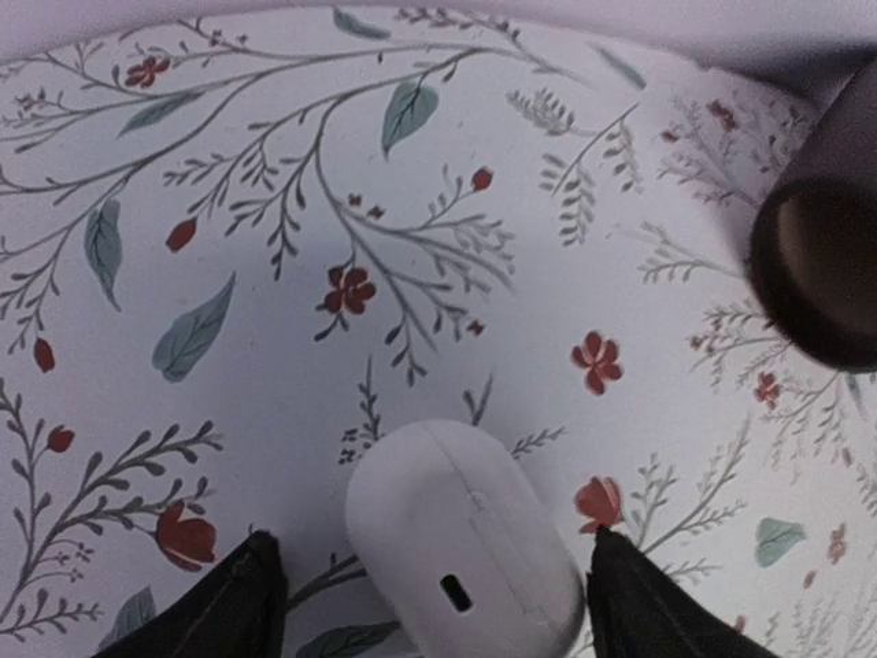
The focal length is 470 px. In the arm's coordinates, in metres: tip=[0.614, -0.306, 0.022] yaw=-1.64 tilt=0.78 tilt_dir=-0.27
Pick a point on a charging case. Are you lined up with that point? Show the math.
Charging case: pixel (455, 538)
Going straight down, the gripper lands at: (436, 559)
Gap right in the image ≈ 0.002 m
Gap up in the image ≈ 0.007 m
Image right, in the arm's axes = (cos(yaw), sin(yaw)) = (cos(-1.64), sin(-1.64)) = (-0.069, -0.998)
Image up, in the arm's axes = (-sin(yaw), cos(yaw)) = (0.998, -0.069)
Move = gap right × image right + gap up × image up = 0.002 × (-0.069, -0.998) + 0.007 × (0.998, -0.069) = (0.007, -0.002) m
Goal = tip + move = (0.614, -0.306) + (0.007, -0.002) = (0.621, -0.308) m
Distance to move = √(0.007² + (-0.002)²) = 0.007 m
Lined up (within 0.02 m)? 0.007 < 0.02, so yes
